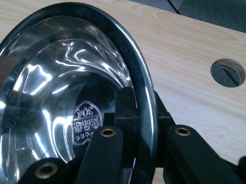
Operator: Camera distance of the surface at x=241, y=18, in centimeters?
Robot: Roughly 98.5 cm.
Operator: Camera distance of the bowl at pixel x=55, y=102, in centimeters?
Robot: Roughly 16.5 cm.
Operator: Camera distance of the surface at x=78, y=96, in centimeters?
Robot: Roughly 16.0 cm.
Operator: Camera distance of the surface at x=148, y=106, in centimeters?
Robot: Roughly 7.5 cm.
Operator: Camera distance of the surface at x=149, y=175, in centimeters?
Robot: Roughly 7.3 cm.
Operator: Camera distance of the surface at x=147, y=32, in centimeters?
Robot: Roughly 31.3 cm.
